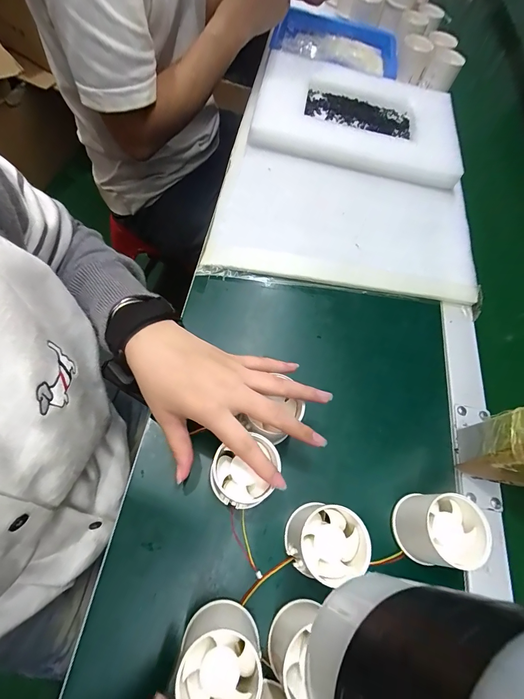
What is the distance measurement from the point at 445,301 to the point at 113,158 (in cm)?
61.0

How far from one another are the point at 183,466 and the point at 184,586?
3.92 inches

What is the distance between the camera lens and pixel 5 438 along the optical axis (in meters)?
0.21

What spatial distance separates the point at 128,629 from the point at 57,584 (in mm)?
139

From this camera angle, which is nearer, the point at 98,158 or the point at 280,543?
the point at 280,543

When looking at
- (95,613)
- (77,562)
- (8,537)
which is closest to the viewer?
(8,537)

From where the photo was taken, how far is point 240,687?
212mm

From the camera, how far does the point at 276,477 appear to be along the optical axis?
24.5cm

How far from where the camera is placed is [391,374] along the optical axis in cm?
35.8

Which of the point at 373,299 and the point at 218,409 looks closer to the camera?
the point at 218,409

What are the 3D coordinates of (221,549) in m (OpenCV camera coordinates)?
(-0.034, 0.168, 0.282)

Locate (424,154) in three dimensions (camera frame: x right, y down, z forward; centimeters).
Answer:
(22.9, -27.4, 47.2)

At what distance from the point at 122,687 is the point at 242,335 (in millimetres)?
302

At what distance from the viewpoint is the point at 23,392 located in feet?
0.70

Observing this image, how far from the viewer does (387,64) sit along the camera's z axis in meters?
0.66

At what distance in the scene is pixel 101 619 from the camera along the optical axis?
256mm

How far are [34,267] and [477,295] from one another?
0.46 metres

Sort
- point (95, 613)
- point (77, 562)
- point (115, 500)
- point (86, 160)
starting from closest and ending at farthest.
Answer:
point (95, 613), point (77, 562), point (115, 500), point (86, 160)

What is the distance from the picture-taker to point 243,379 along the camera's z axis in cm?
26.2

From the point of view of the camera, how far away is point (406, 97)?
1.683 ft

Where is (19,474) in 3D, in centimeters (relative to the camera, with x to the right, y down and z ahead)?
(-15.9, 8.2, 22.0)

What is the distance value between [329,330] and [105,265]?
233 mm

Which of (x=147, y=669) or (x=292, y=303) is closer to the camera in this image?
(x=147, y=669)
